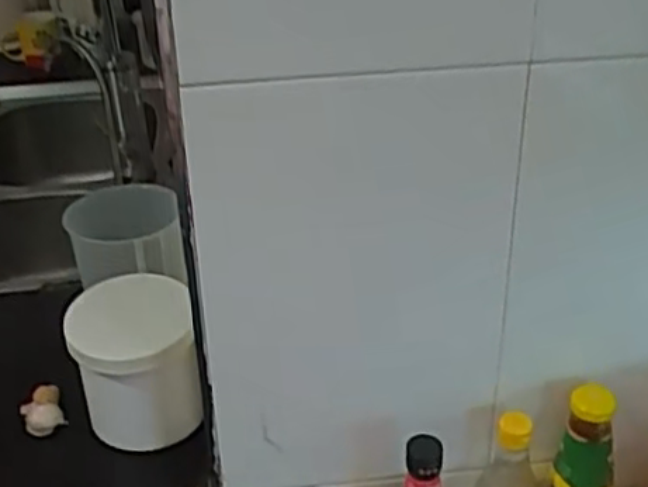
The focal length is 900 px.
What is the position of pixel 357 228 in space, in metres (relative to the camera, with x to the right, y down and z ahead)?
(0.036, -0.016, 0.966)

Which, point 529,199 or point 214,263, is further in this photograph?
point 214,263

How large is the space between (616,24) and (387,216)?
0.293m

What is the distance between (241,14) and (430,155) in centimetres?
27.4

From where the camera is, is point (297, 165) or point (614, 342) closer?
point (297, 165)

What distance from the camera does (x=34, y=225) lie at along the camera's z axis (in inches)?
56.76

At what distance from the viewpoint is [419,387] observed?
118.9 centimetres

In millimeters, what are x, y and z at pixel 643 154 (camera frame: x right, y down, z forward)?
(298, -83, 839)

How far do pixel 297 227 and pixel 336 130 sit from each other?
217mm

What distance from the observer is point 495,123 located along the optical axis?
0.745 meters

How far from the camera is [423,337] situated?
3.727ft

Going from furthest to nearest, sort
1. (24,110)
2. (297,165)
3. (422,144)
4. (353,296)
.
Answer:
(24,110), (353,296), (297,165), (422,144)

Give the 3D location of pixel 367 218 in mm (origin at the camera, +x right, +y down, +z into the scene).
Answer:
(46, -26, 940)

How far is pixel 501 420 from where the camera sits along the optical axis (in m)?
0.787

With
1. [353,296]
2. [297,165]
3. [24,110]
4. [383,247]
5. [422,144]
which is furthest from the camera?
[24,110]

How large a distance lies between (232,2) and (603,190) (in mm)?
471

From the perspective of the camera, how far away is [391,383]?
121.1 cm

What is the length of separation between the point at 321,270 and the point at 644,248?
0.364 metres

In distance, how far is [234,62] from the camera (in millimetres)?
687

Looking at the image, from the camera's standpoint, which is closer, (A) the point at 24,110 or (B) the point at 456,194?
(B) the point at 456,194

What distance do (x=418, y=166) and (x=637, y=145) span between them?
20.3 centimetres

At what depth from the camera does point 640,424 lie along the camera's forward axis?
0.889 m

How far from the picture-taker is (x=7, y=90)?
1.970m
